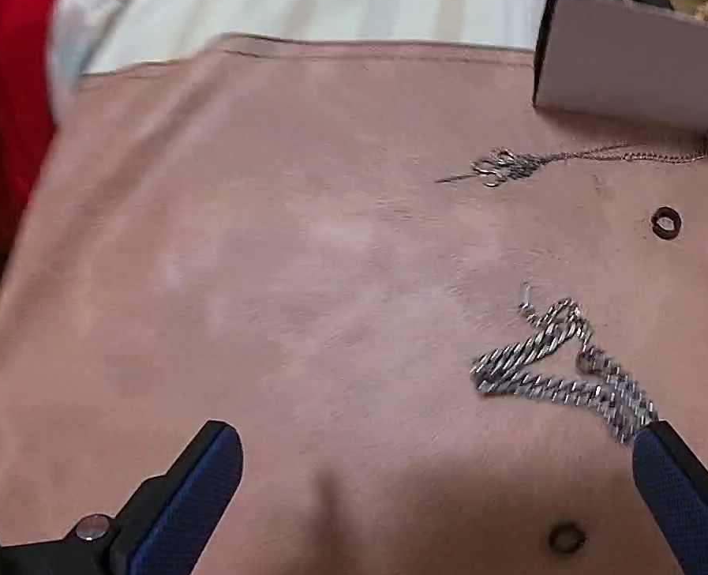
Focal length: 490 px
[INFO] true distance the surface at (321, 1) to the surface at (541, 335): 21.3 cm
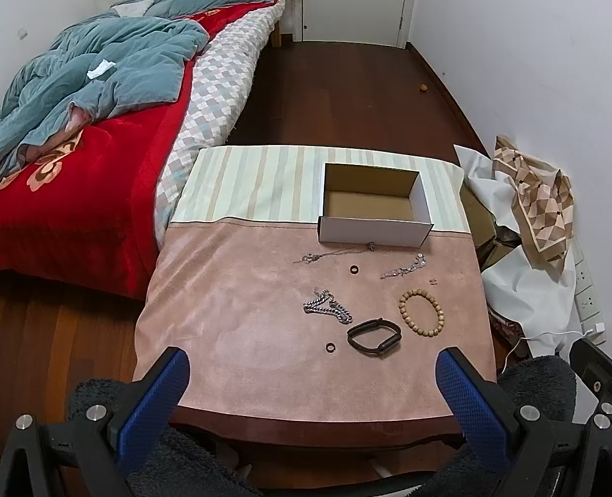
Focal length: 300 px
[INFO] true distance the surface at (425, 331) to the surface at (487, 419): 38.7 cm
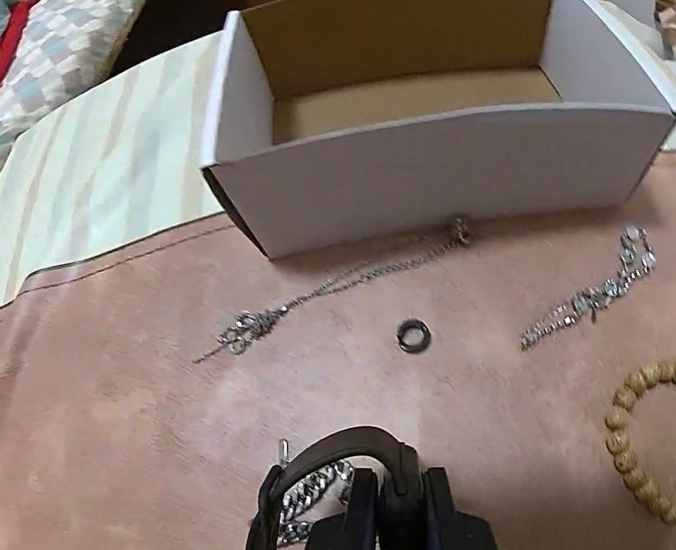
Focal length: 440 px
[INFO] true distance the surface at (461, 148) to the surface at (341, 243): 7.4 cm
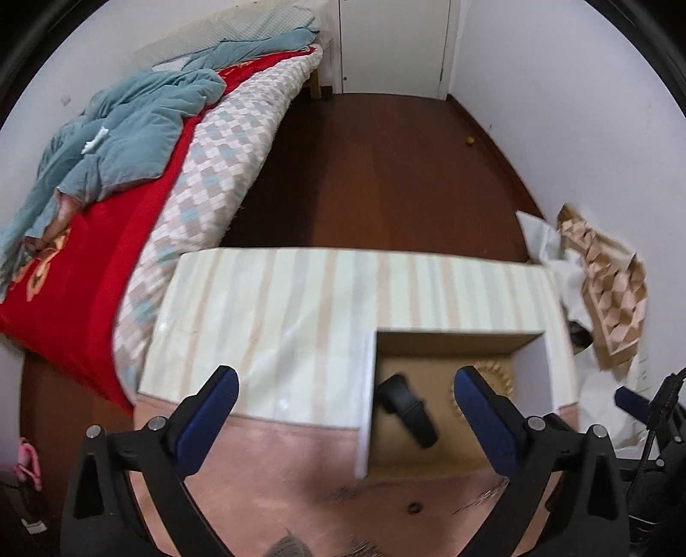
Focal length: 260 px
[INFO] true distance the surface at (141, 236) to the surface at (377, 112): 171.8 cm
